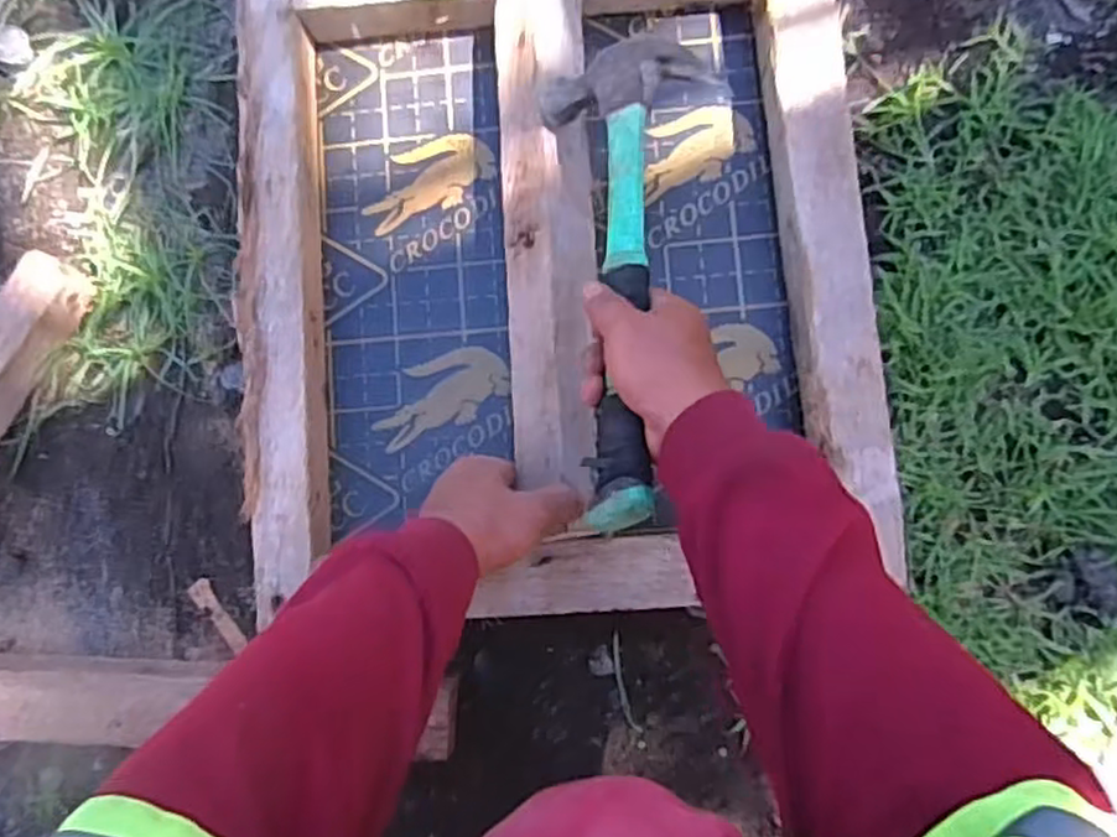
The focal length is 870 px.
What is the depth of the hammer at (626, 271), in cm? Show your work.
Edges: (657, 32), (586, 528)
True size parallel to the image plane ≈ 29.4 cm
Size in the image = √((657 − 586)² + (528 − 32)²) = 501 px
Depth = focal length × true size ÷ size in the image = 870 × 29.4 ÷ 501 = 51.1 cm
